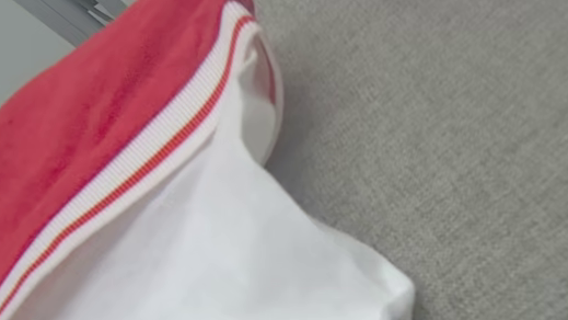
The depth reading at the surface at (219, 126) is 0.136 m.
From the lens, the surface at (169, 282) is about 0.128 m away.
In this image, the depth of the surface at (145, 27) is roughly 0.150 m.
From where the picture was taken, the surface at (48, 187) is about 0.155 m away.
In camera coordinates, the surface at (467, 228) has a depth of 0.100 m.
